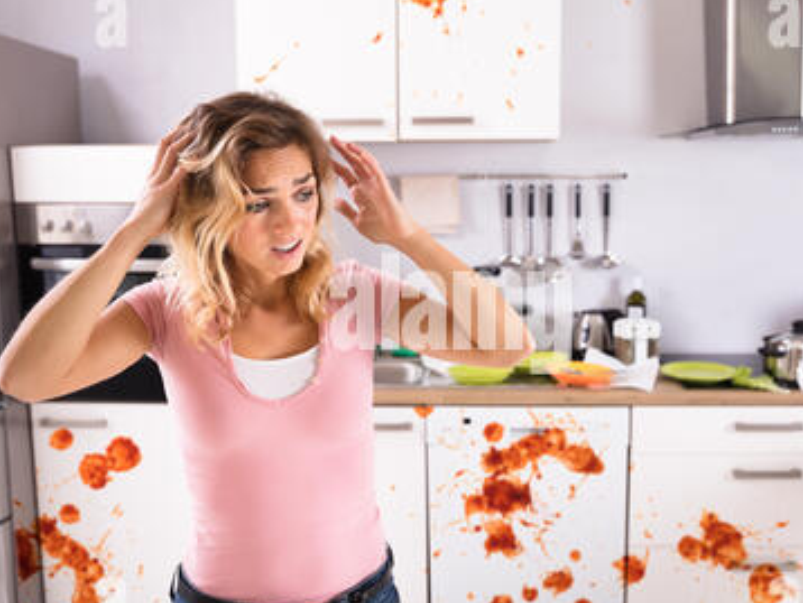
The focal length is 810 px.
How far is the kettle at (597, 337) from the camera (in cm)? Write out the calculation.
Endpoints: (573, 315), (623, 315)
True span ≈ 17.0 cm
Apparent span = 623 − 573 = 50 px
Depth = focal length × true span ÷ apparent span = 810 × 17.0 ÷ 50 = 275.4 cm
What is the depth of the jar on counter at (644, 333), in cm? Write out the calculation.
Endpoints: (611, 336), (661, 336)
True span ≈ 16.0 cm
Apparent span = 661 − 611 = 50 px
Depth = focal length × true span ÷ apparent span = 810 × 16.0 ÷ 50 = 259.2 cm
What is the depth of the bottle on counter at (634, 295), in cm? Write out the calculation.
Endpoints: (635, 277), (635, 318)
True span ≈ 14.1 cm
Apparent span = 318 − 277 = 41 px
Depth = focal length × true span ÷ apparent span = 810 × 14.1 ÷ 41 = 278.6 cm
